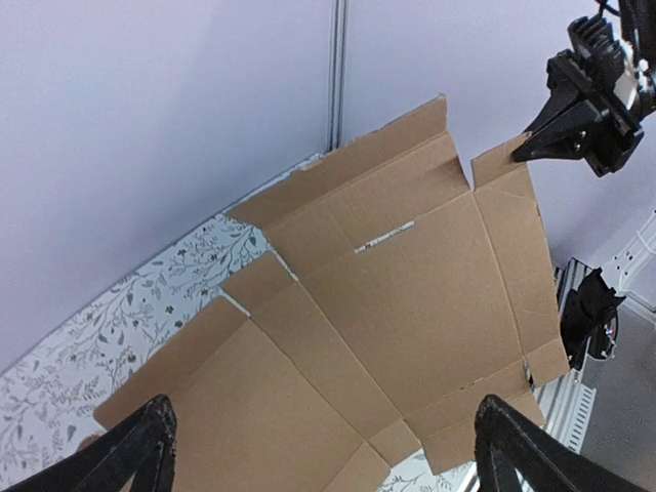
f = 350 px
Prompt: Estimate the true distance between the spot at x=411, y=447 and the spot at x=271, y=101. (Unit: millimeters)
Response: Approximately 736 millimeters.

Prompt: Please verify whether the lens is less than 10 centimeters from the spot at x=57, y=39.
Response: nope

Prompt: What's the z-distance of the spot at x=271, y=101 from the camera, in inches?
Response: I'd say 29.7 inches.

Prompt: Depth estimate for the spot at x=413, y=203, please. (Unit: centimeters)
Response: It's 29.3 centimeters away.

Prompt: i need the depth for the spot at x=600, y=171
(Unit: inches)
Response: Roughly 9.4 inches from the viewpoint.

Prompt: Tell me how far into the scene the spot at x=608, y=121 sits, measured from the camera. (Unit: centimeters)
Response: The depth is 20.3 centimeters.

